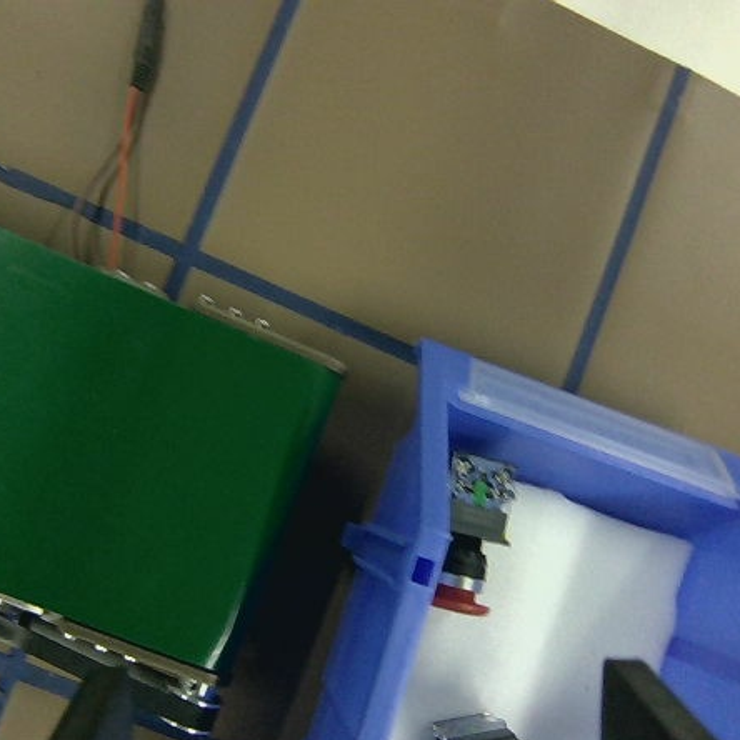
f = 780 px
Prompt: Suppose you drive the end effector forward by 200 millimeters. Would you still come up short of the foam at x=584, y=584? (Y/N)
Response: Y

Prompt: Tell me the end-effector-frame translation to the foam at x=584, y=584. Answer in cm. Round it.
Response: It's 13 centimeters to the right, 7 centimeters down and 24 centimeters forward in the gripper's frame.

